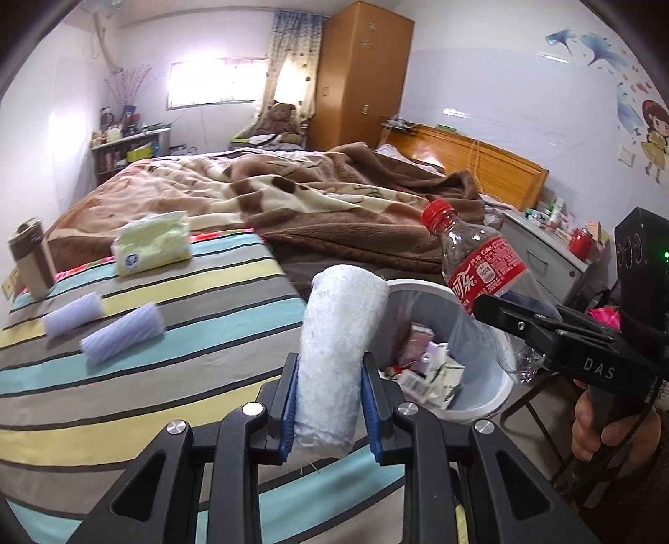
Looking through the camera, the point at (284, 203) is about 677 millimetres away.
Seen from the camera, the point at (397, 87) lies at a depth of 1591 millimetres.
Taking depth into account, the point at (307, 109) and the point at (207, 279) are 2458 millimetres apart.
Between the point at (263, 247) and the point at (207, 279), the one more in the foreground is the point at (207, 279).
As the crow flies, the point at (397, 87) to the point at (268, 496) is 2446 millimetres.
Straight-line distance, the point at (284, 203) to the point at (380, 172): 556 millimetres.
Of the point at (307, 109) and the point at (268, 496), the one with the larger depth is the point at (307, 109).
